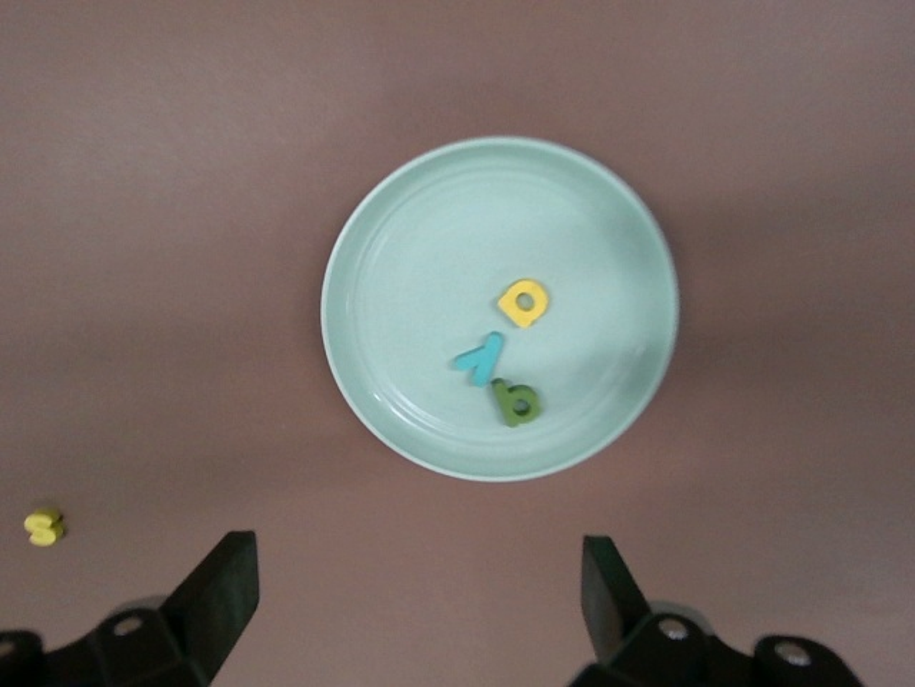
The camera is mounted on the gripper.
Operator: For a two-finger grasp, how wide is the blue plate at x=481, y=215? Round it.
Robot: 0.20 m
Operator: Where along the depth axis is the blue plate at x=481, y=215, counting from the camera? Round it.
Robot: 0.31 m
